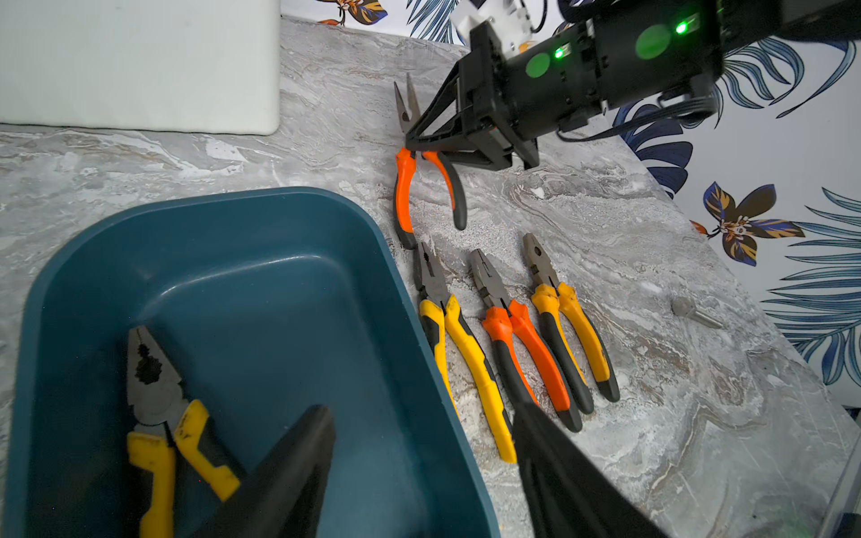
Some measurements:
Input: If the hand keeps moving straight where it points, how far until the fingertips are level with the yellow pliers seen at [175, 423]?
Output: around 4.2 centimeters
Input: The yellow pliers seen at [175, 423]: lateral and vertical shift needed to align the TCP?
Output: left 13.2 centimeters; down 6.0 centimeters
